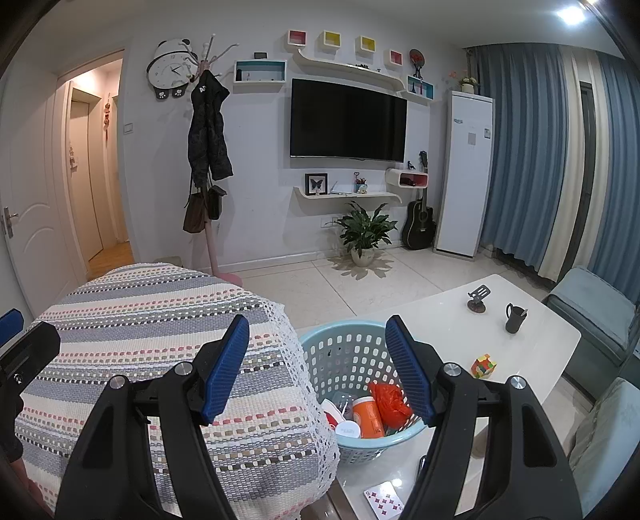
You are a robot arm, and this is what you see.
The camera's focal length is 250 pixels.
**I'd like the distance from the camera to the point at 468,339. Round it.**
It's 0.7 meters away.

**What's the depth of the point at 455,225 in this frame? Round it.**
Close to 2.2 meters.

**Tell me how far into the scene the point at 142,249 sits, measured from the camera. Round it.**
The camera is 1.6 meters from the point at 142,249.

